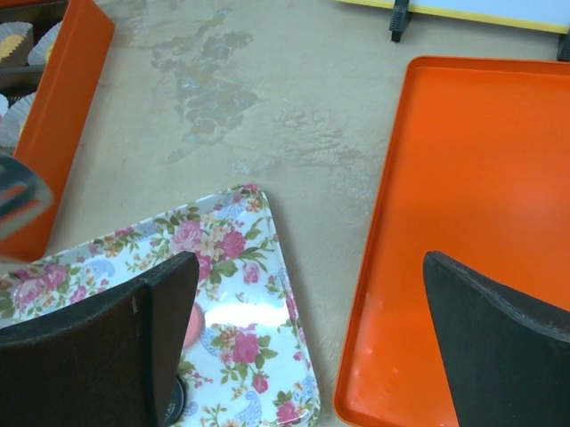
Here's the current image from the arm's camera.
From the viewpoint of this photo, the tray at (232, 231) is 0.359m away.
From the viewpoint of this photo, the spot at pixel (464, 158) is 0.320m away.
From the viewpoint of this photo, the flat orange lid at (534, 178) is 0.298m away.
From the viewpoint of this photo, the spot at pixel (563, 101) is 0.311m away.
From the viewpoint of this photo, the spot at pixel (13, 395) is 0.062m away.
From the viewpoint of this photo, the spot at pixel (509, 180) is 0.303m away.
